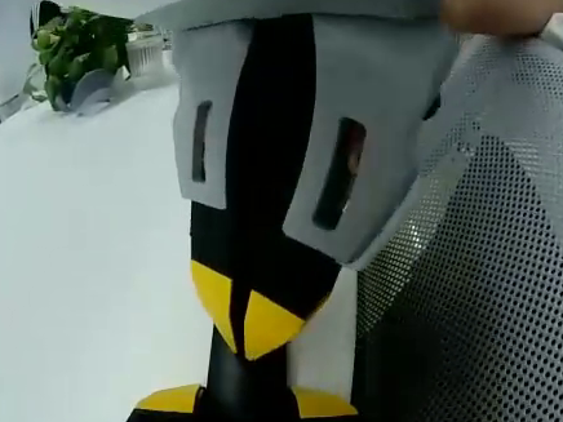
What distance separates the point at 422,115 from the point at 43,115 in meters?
0.827

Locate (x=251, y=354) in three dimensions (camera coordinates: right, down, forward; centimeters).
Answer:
(-1.2, 6.1, 10.5)

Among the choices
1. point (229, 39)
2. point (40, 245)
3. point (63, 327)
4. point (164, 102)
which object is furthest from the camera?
point (164, 102)

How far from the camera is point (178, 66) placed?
7.9 centimetres

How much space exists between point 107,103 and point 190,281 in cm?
51.8

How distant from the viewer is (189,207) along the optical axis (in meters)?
0.215

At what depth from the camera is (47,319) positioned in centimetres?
12.1

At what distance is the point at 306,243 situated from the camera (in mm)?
74

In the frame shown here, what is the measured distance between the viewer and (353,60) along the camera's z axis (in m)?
0.054

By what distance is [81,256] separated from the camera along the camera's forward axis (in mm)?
166

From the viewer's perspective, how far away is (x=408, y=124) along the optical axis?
52 mm

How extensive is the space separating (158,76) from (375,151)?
25.68 inches

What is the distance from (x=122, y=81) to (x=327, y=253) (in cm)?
67.2

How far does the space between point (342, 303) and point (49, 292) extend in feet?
0.672

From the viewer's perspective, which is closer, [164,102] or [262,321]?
[262,321]

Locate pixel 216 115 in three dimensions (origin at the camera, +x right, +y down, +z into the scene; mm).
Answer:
(-19, -30, 79)

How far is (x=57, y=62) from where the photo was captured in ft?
1.262

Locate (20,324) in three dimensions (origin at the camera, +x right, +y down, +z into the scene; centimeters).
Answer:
(-18.2, 7.2, 11.1)

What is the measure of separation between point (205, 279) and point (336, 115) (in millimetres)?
75

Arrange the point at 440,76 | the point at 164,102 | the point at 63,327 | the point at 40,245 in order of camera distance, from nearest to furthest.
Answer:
the point at 440,76, the point at 63,327, the point at 40,245, the point at 164,102

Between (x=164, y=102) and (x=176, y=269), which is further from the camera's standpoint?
(x=164, y=102)

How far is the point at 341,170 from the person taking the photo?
6.7 cm

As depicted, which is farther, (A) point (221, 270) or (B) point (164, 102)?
(B) point (164, 102)
